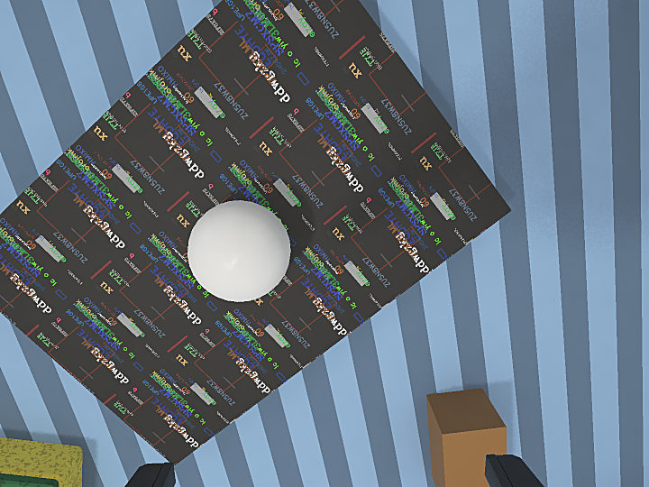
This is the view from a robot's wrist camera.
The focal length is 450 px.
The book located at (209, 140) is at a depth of 7.8 inches.
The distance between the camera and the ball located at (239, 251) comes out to 6.6 inches.
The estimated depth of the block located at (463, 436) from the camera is 8.8 inches.
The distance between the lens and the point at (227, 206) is 7.0 inches.
